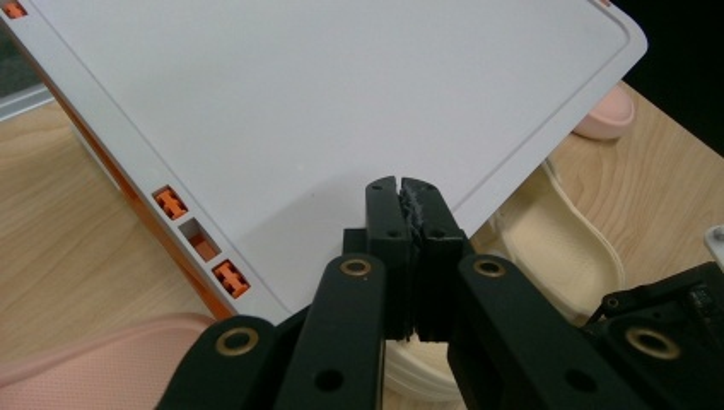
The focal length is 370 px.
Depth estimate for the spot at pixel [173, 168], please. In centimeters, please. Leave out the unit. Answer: 11.0
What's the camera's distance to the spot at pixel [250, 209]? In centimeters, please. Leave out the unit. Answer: 9.7
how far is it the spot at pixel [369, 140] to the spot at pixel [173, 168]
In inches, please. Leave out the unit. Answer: 2.5
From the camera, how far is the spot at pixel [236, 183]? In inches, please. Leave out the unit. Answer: 4.3
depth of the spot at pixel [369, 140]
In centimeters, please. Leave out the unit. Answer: 12.9
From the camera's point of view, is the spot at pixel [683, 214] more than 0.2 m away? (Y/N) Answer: Y
